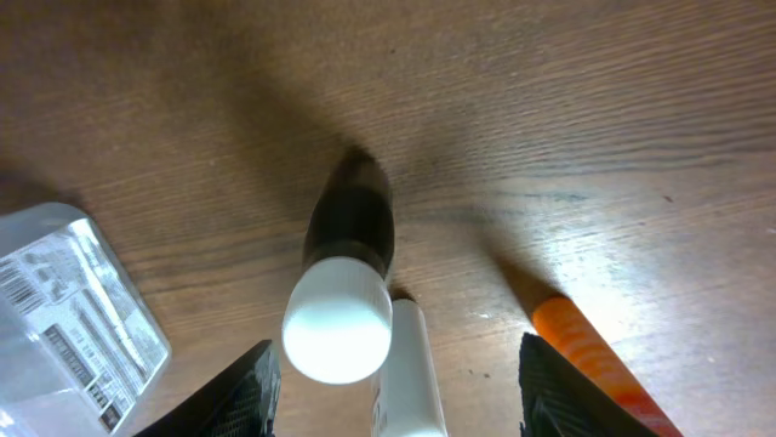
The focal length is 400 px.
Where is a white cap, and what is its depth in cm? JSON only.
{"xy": [337, 311], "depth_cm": 10.3}
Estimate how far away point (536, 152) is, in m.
0.202
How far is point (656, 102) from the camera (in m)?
0.194
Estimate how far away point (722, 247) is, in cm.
22.2
